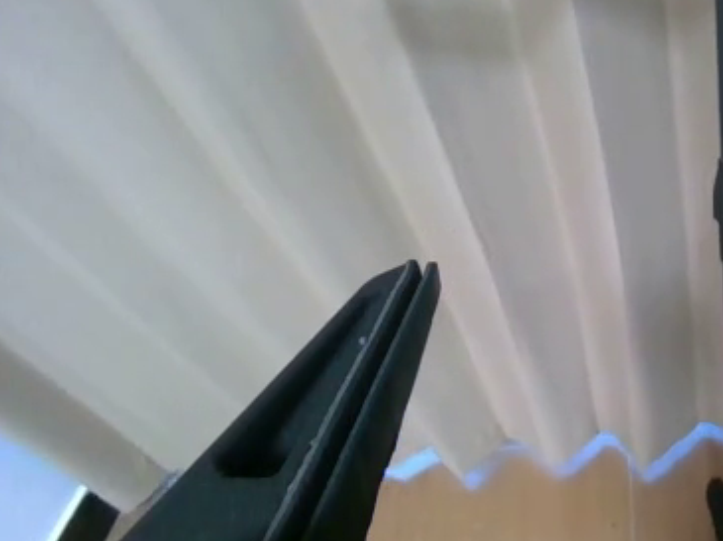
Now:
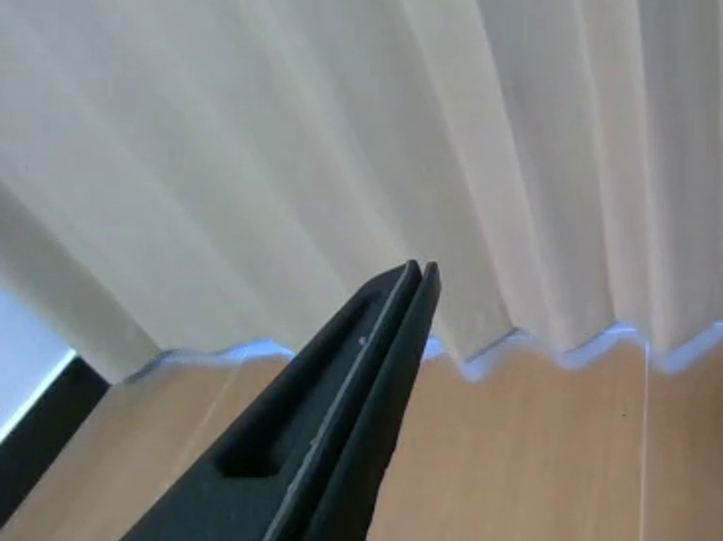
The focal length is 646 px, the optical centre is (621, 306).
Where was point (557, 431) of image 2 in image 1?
out of view
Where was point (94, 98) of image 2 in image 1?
[117, 293]
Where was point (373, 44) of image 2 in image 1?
[381, 251]
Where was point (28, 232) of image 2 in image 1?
[44, 390]
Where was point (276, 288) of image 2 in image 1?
hidden
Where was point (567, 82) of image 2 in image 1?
[555, 268]
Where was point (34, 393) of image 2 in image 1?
[51, 528]
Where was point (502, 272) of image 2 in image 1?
[496, 403]
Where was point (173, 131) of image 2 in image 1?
[191, 315]
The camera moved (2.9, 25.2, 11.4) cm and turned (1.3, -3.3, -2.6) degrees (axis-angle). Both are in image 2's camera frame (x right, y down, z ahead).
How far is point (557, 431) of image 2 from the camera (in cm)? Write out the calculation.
Match in image 1: out of view, so can't triangulate
Estimated depth: about 105.1 cm
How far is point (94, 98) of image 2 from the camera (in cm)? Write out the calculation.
Match in image 1: (117, 293)
Lens distortion: small
With the camera's turn undone = (117, 293) rotated by (-1.3, 3.3, 2.6) degrees = (175, 287)
Shift in y = 287 - 98 = 189 px
Pixels from centre = 287 - 306 = -19 px
Depth = (focal length * move down - pixels from centre * move ahead) / shift = (646 * 25.2 - (-19) * 11.4) / 189 = (16279.2 - (-216.6)) / 189 = 16495.8 / 189 = 87.3 cm
